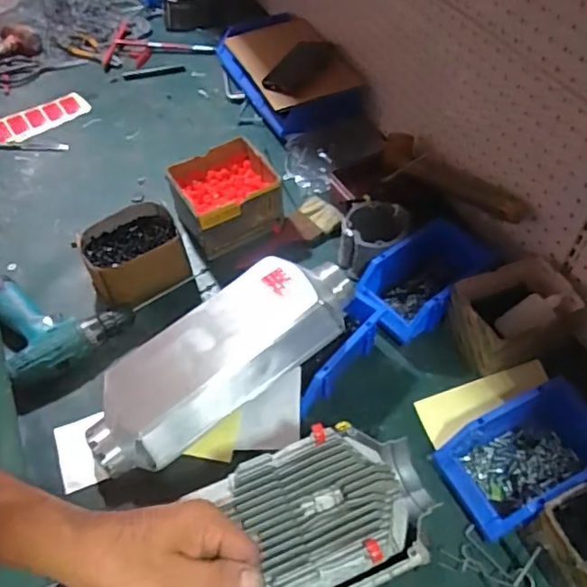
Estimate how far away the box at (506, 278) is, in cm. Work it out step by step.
Endpoints: (453, 337), (578, 293)
Physical size ≈ 18.0 cm
Size in the image = √((578 − 453)² + (337 − 293)²) = 133 px
Focal length ≈ 580 px
Depth = focal length × physical size ÷ size in the image = 580 × 18.0 ÷ 133 = 78.5 cm
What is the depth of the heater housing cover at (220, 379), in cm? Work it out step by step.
Endpoints: (92, 455), (340, 268)
Physical size ≈ 40.0 cm
Size in the image = √((340 − 92)² + (455 − 268)²) = 311 px
Depth = focal length × physical size ÷ size in the image = 580 × 40.0 ÷ 311 = 74.6 cm
